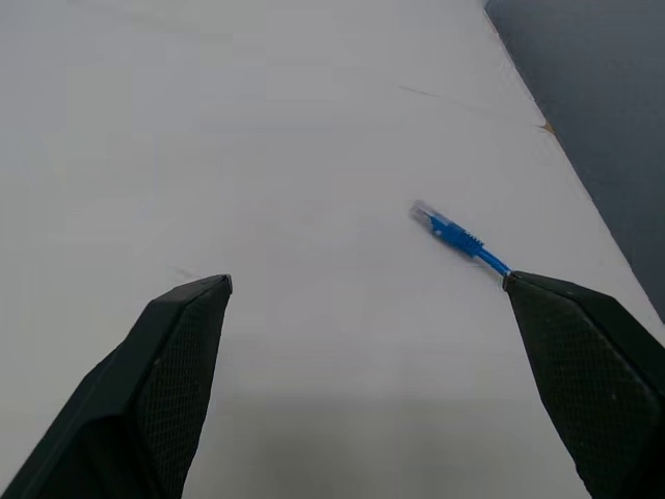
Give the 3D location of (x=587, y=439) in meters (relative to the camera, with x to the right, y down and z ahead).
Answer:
(0.045, 0.033, 0.070)

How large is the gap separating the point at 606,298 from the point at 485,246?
0.158 metres

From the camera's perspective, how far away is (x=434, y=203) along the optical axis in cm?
23.8

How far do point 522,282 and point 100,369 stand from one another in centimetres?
8.7

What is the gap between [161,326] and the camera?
0.228ft

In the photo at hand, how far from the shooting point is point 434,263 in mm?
211

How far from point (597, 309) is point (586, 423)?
2.0 cm

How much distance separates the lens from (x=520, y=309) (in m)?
0.096

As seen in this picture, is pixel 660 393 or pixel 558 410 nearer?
pixel 660 393

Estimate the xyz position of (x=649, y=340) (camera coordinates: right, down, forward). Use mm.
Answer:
(52, 14, 65)

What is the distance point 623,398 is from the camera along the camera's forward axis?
6.2 centimetres

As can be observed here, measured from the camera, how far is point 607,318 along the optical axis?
70 millimetres

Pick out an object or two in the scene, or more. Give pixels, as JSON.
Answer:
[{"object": "blue cable", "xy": [457, 236]}]

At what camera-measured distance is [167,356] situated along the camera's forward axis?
6.5 centimetres

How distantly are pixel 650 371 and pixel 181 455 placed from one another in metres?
0.076

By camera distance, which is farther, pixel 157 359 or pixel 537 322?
pixel 537 322

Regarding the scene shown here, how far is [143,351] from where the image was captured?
6.4 cm
